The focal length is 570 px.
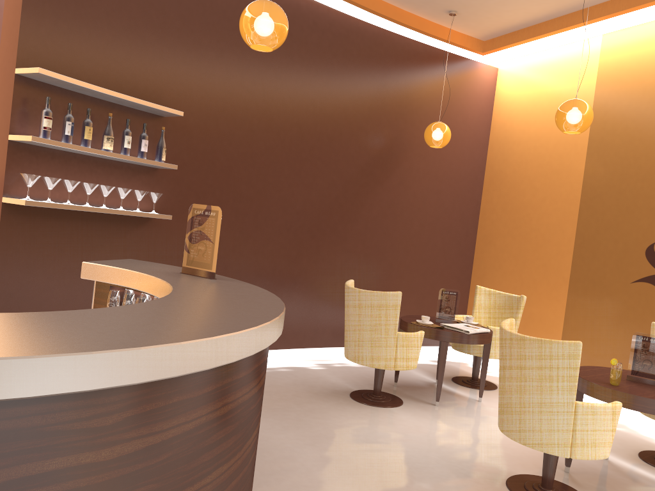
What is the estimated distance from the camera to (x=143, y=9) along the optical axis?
4.59m

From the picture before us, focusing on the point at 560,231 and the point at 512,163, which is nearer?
the point at 560,231

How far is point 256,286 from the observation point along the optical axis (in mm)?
3112

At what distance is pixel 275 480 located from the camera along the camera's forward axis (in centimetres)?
324

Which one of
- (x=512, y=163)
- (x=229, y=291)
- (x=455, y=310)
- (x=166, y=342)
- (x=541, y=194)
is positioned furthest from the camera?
(x=512, y=163)

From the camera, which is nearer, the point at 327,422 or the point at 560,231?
the point at 327,422

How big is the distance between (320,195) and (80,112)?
268cm

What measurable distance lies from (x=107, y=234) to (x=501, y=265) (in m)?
4.68

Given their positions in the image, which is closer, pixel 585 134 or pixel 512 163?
pixel 585 134

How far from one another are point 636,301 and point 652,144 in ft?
5.03

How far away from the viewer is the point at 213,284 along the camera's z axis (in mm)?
2972

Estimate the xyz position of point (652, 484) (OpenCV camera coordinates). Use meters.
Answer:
(2.21, 1.62, 3.85)

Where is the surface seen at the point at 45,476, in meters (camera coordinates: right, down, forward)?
(-0.70, 0.57, 1.40)

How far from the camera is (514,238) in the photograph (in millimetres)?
6929

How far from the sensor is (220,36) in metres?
5.22

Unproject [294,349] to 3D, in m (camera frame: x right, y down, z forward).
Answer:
(-0.37, 1.16, 6.34)

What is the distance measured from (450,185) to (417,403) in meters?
3.15

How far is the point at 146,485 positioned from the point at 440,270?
236 inches

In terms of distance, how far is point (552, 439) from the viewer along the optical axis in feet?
10.4

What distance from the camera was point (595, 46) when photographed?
6163 mm

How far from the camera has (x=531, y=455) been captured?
412 cm

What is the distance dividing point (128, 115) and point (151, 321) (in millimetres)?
3221

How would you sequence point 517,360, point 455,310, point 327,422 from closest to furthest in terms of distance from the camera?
point 517,360 → point 327,422 → point 455,310
